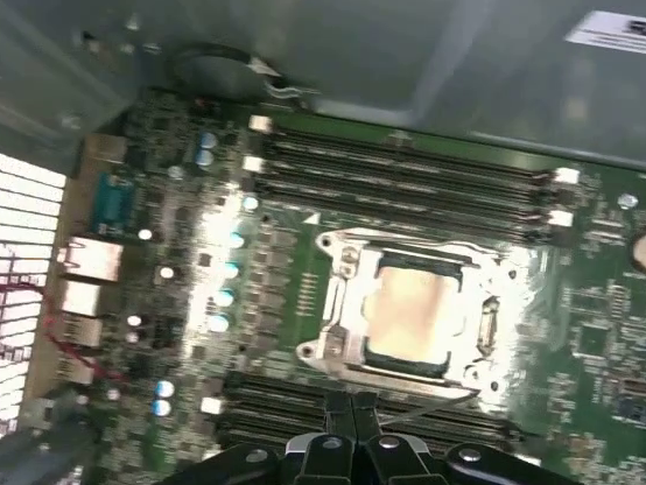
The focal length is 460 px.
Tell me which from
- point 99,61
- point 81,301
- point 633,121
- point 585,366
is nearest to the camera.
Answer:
point 99,61

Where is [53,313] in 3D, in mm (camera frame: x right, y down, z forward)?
(-121, 32, 206)

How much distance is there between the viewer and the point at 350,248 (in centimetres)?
23.0

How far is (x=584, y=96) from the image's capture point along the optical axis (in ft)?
0.546

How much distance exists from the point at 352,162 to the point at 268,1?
4.01 inches

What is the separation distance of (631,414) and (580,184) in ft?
0.380

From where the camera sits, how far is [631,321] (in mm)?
230

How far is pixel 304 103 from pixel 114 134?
0.094 metres

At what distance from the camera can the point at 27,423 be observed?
7.94 inches

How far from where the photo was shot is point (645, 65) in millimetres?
139

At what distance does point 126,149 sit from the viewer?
21.3cm

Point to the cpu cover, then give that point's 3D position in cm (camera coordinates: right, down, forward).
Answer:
[353, 301], at (1.5, 2.9, 22.6)

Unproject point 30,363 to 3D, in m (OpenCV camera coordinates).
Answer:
(-0.126, 0.052, 0.198)

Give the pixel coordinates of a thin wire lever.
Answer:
(433, 402)

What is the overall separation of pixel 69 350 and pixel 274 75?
6.21 inches

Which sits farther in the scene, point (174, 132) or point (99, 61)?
point (174, 132)

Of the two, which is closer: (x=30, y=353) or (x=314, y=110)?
(x=30, y=353)

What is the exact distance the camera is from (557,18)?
0.123 meters

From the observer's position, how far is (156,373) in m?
0.231
